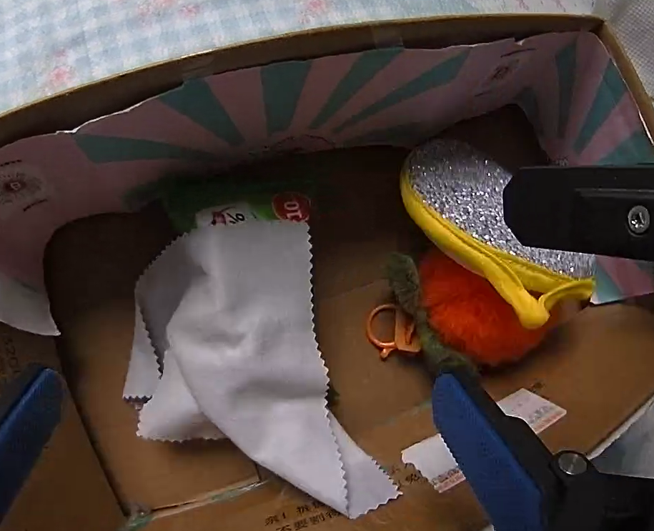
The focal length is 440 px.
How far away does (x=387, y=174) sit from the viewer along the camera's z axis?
231 millimetres

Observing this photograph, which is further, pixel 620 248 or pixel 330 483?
pixel 330 483

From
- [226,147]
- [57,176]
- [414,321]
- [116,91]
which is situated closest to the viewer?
[116,91]

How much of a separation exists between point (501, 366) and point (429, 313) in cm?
5.3

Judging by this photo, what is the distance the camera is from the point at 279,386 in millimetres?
163

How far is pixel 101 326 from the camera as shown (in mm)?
191

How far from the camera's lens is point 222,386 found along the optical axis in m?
0.156

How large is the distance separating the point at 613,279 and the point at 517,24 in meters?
0.155

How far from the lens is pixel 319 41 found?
13.2cm

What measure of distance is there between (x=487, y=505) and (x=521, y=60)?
0.628ft

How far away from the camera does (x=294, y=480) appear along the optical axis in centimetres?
15.4

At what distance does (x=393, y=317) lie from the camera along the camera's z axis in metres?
0.227

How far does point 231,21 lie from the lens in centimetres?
22.8

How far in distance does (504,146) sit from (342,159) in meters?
0.105

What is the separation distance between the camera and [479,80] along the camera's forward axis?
0.187m

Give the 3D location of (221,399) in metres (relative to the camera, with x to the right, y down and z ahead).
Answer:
(-0.038, 0.050, 0.156)

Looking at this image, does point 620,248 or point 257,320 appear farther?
point 257,320

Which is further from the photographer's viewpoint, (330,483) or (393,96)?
(393,96)

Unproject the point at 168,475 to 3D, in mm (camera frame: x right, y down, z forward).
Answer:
(-74, 106, 190)

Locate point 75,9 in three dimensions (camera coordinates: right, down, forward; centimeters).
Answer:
(-15.1, -16.1, 20.8)

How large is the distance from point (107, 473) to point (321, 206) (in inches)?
6.90

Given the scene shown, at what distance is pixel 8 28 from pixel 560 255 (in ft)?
1.095

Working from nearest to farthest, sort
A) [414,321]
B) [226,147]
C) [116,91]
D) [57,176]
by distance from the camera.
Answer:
[116,91] < [57,176] < [226,147] < [414,321]
